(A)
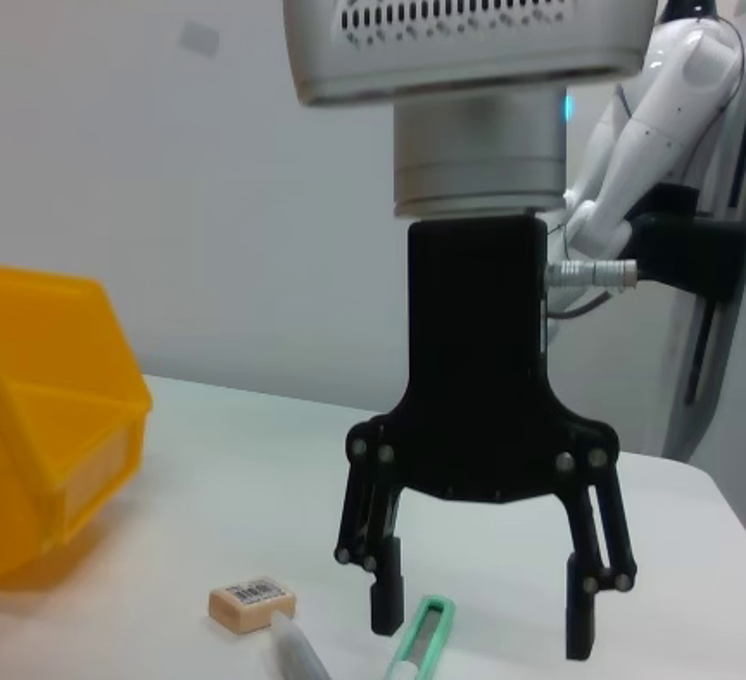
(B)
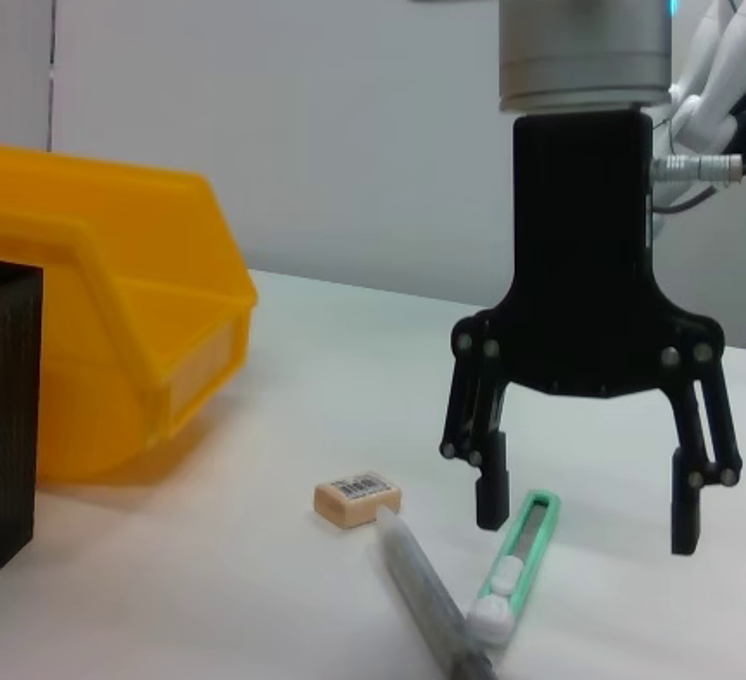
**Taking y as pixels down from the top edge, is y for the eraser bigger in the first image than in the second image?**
Yes

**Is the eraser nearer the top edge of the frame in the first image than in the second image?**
No

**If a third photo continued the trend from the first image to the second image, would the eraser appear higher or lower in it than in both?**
Higher

